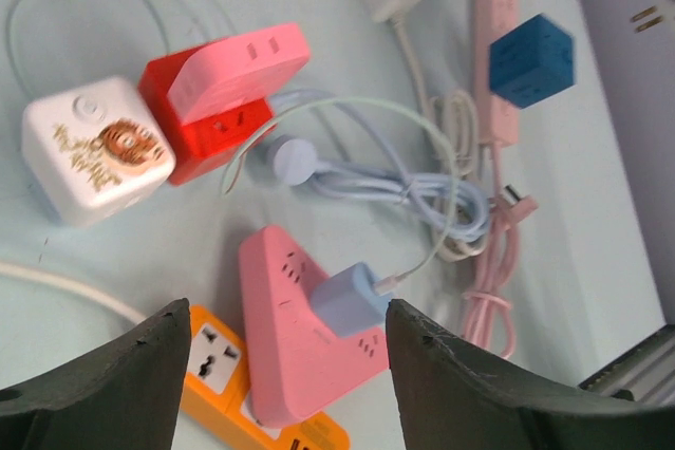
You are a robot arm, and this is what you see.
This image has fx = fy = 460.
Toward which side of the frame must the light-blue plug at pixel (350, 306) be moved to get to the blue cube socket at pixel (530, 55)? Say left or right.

Right.

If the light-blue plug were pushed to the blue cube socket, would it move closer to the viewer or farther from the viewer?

Farther.

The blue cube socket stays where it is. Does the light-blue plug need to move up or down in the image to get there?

Up.

